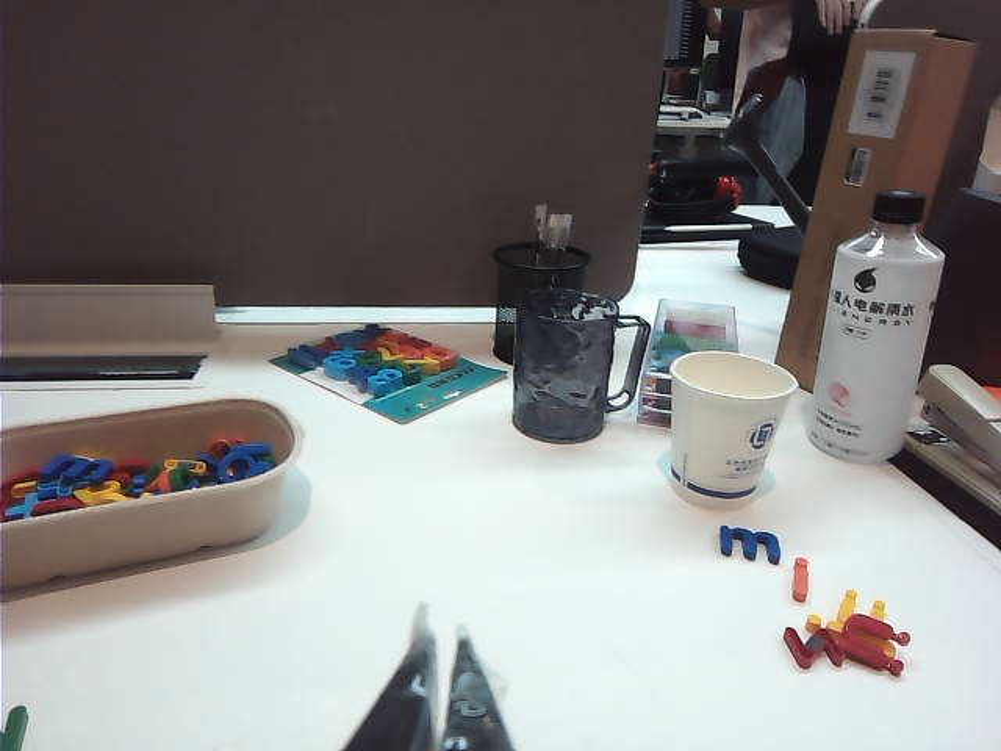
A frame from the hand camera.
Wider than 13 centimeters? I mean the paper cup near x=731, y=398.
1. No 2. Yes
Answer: 1.
